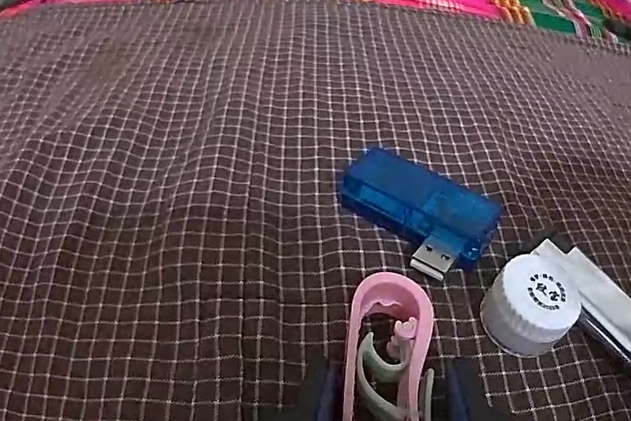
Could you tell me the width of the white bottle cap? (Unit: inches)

approx. 1.0 in

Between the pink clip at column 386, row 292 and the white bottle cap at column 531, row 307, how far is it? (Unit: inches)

approx. 1.6 in

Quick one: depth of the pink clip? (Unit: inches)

approx. 5.0 in

